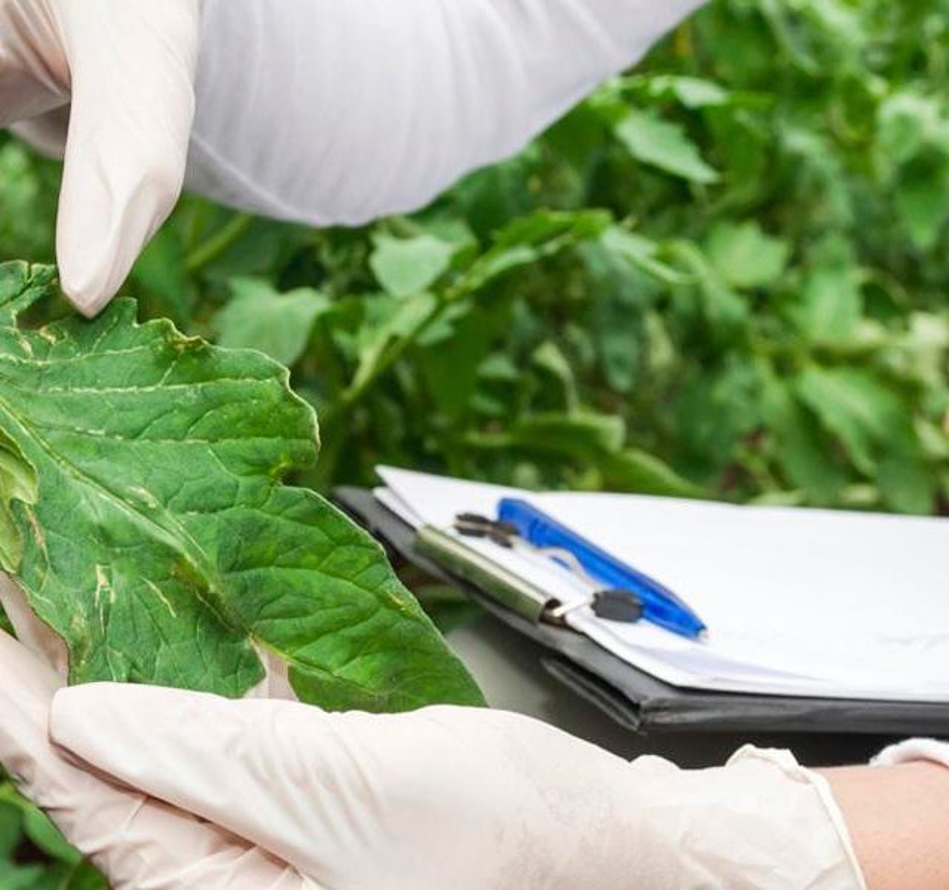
estimated width of the blue pen (cm): 1.3
viewer distance to the blue pen (cm): 110.2
